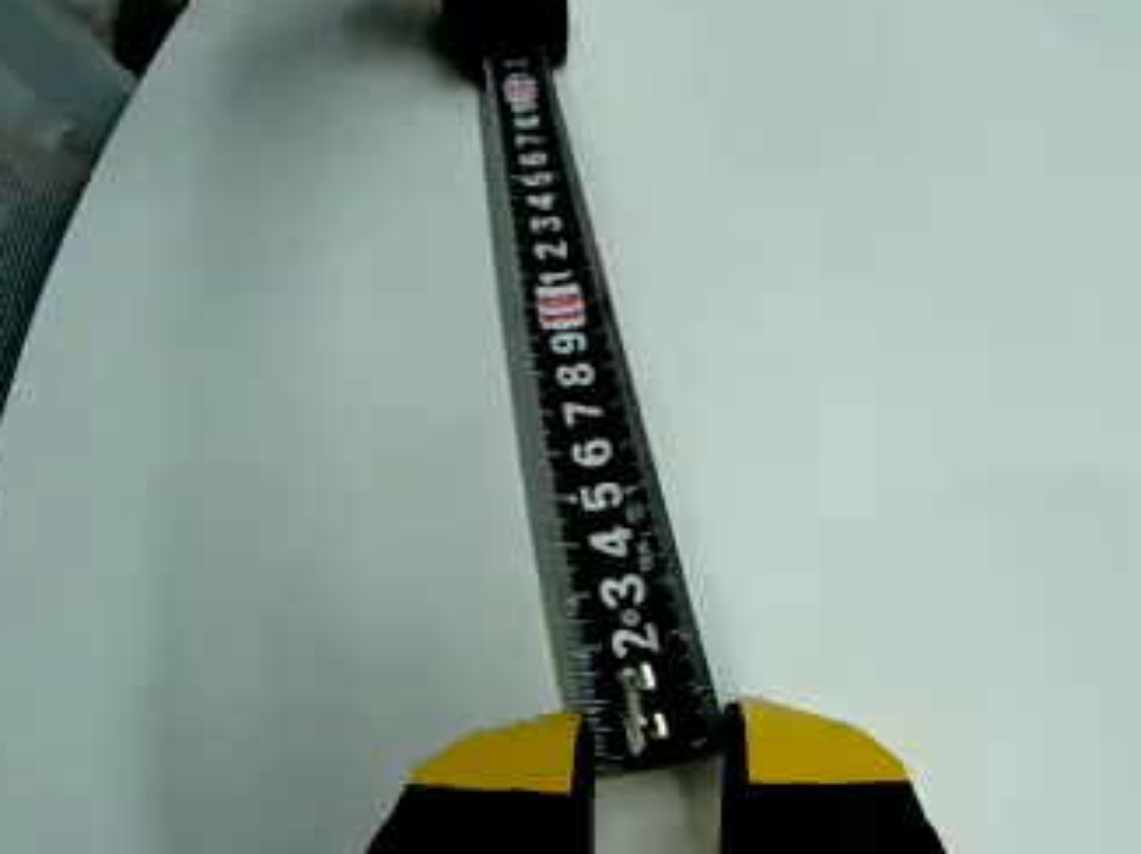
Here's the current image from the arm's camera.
width of the black tape measure in scene	2.4 centimeters
depth of the black tape measure	11.7 centimeters
